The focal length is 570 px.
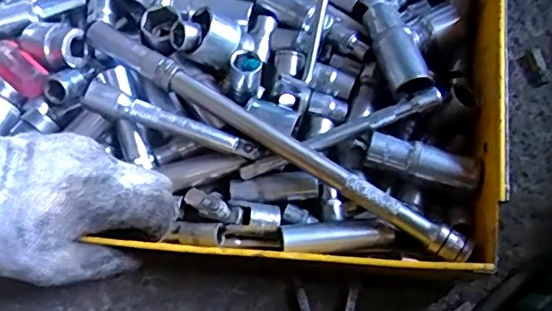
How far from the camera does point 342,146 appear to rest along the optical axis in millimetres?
415

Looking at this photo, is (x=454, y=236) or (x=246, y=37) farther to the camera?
(x=246, y=37)

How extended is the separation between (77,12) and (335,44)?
210mm

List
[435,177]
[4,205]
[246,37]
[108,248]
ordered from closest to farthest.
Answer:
[4,205] → [108,248] → [435,177] → [246,37]

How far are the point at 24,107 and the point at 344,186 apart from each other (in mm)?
244

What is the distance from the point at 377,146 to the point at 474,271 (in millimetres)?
103

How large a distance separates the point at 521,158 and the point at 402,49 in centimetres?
12.8

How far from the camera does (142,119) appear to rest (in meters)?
0.40

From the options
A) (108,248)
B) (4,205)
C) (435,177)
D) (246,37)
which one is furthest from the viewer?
(246,37)

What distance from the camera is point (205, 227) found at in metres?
0.39

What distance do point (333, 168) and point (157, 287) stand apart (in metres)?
0.15

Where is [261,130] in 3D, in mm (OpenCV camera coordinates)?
(-10, -17, 392)

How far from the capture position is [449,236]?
0.36 m

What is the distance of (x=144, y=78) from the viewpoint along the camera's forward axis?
1.408ft

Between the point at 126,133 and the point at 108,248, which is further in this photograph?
the point at 126,133

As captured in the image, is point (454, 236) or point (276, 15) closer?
point (454, 236)

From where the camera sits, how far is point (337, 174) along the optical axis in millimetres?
379

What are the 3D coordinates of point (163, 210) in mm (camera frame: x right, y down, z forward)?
(-68, 33, 342)

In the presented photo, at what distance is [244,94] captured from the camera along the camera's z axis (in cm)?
42.0

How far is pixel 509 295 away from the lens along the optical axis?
38.1 cm

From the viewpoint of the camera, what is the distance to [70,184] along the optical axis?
1.068 ft

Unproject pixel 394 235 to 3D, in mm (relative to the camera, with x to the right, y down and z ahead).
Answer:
(81, 54, 386)

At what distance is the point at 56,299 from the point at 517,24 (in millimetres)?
422
